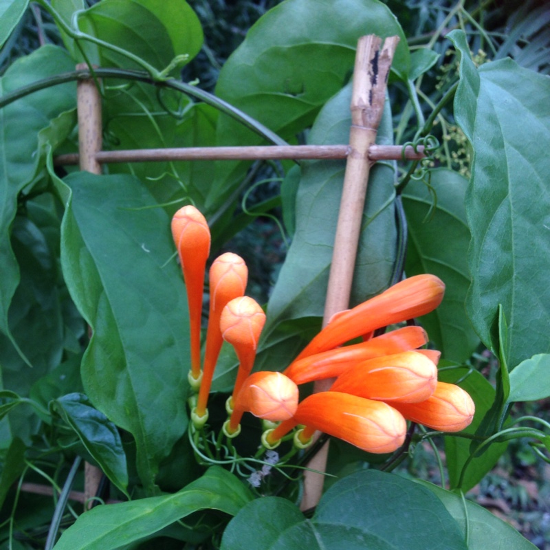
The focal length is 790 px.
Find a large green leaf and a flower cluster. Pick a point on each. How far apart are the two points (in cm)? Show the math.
Large green leaf: at (130, 310), depth ≈ 28.3 cm
Flower cluster: at (353, 369), depth ≈ 22.8 cm
Offset in the image plane ≈ 7.6 cm
Depth offset = 28.3 - 22.8 = 5.5 cm
Distance = sqrt(offset in the image plane^2 + depth offset^2) = sqrt(7.6^2 + 5.5^2) = 9.4 cm
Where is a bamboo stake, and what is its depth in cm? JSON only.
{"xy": [353, 203], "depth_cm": 27.4}
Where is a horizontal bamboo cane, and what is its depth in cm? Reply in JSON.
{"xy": [244, 153], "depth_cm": 28.7}
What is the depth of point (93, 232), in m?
0.291
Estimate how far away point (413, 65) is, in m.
0.306
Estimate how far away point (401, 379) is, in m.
0.210
